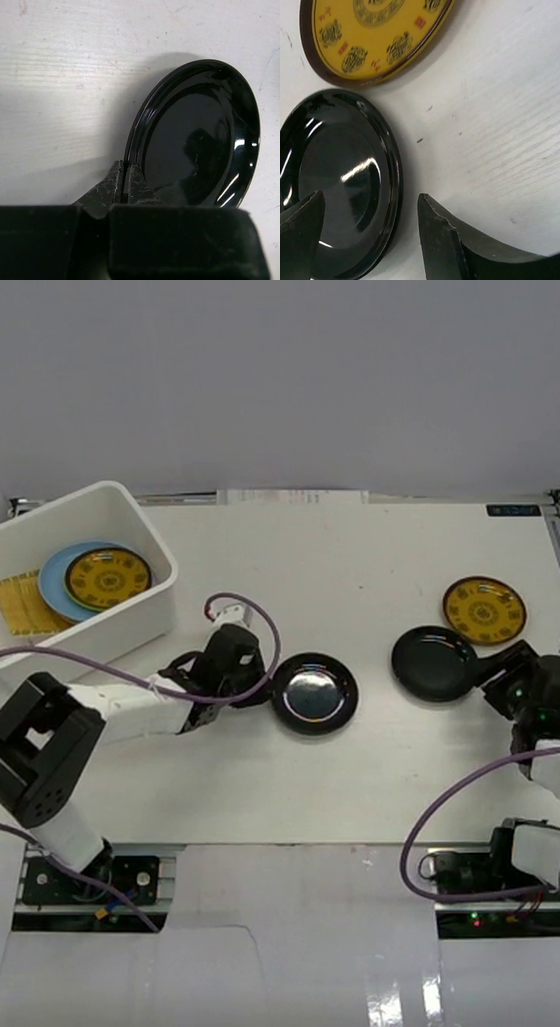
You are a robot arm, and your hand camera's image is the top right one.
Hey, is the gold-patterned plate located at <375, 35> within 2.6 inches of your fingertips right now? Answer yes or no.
no
